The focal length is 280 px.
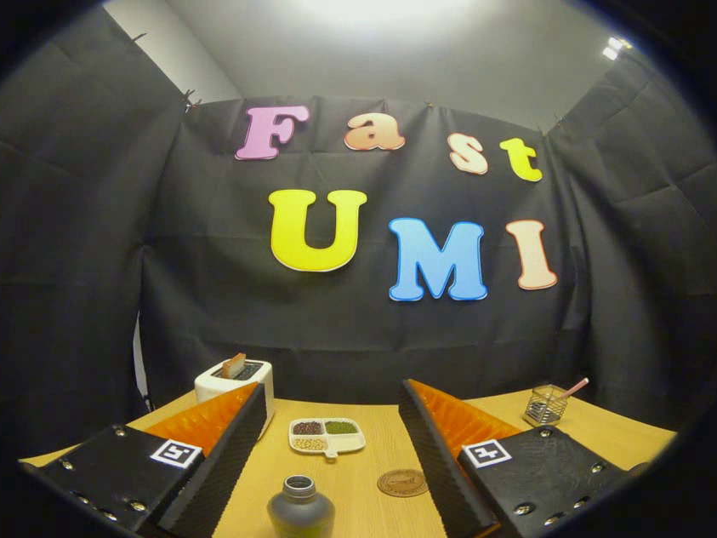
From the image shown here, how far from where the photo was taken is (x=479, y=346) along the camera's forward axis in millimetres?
832

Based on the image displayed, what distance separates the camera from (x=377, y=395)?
0.78 meters

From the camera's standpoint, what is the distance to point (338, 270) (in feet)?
2.82

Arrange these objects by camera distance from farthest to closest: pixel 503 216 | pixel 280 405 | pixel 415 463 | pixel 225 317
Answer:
pixel 503 216 → pixel 225 317 → pixel 280 405 → pixel 415 463

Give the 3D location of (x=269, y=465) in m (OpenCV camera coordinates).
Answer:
(-0.154, 0.410, 0.366)

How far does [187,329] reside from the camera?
0.78m

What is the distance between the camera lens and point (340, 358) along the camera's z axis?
795 mm

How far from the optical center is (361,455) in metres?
0.43

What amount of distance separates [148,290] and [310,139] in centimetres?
89.4

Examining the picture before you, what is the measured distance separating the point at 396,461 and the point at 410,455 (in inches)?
1.49

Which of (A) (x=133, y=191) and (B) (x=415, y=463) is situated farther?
(A) (x=133, y=191)

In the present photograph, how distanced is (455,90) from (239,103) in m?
1.54

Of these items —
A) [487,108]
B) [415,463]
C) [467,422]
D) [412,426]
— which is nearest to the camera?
[467,422]

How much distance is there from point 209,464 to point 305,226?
0.87 meters

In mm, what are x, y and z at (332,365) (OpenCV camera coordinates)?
(-73, 332, 789)

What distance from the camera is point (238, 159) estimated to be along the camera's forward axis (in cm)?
93.0

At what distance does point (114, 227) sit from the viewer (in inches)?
26.07

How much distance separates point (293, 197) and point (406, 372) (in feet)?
2.45

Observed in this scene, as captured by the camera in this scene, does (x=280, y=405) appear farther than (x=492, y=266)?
No

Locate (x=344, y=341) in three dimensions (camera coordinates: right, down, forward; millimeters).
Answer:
(-41, 249, 808)

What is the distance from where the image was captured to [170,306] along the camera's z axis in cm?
78.1

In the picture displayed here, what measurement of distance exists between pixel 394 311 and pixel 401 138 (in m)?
0.78
